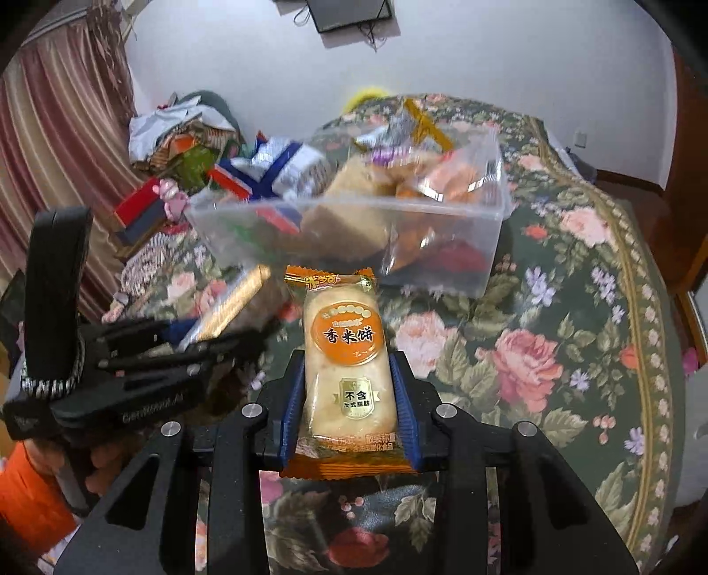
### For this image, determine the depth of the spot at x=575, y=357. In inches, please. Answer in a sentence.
Measured from the camera, the spot at x=575, y=357 is 4.8 inches away.

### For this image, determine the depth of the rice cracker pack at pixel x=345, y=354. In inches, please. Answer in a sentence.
Measured from the camera, the rice cracker pack at pixel x=345, y=354 is 4.0 inches away.

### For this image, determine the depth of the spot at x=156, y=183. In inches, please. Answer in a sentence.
Measured from the camera, the spot at x=156, y=183 is 36.4 inches away.

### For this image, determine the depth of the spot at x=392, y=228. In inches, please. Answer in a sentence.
Measured from the camera, the spot at x=392, y=228 is 5.9 inches away.

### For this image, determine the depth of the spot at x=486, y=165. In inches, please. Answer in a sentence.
Measured from the camera, the spot at x=486, y=165 is 5.4 inches away.

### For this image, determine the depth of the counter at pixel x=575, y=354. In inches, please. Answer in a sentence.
Measured from the camera, the counter at pixel x=575, y=354 is 4.8 inches away.

